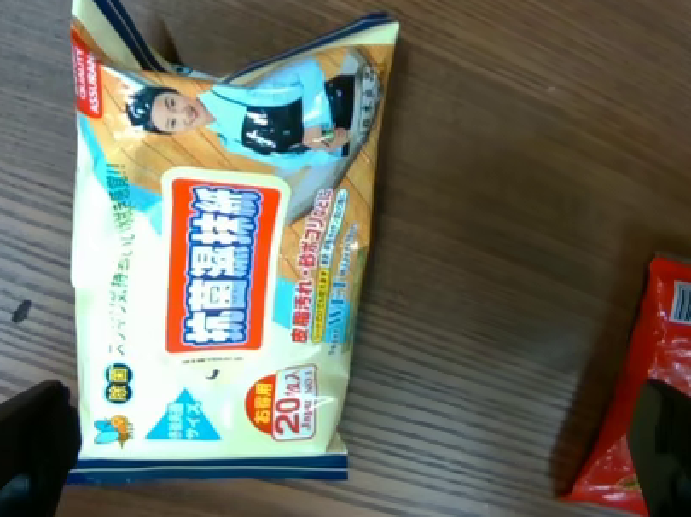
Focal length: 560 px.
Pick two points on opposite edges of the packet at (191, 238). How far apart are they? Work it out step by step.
Real span ≈ 12.2 cm
Edges: (75, 225), (364, 258)
Apparent span = √((364 − 75)² + (258 − 225)²) = 291 px
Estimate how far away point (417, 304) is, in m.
0.288
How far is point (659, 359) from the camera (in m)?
0.288
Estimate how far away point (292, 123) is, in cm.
20.5
